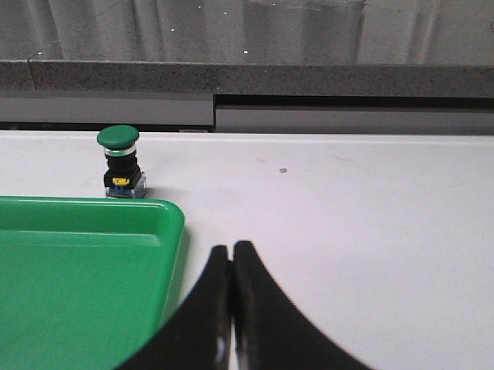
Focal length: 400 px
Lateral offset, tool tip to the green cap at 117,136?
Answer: Roughly 10.8 centimeters left for the green cap at 117,136.
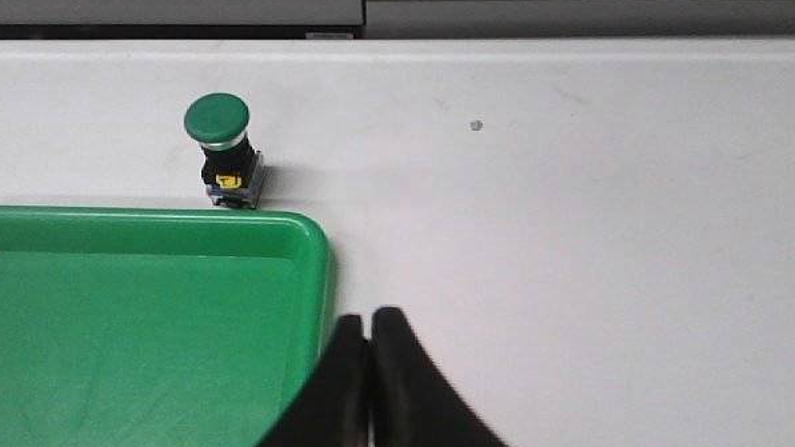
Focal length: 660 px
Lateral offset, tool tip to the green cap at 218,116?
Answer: Roughly 9.1 centimeters left for the green cap at 218,116.
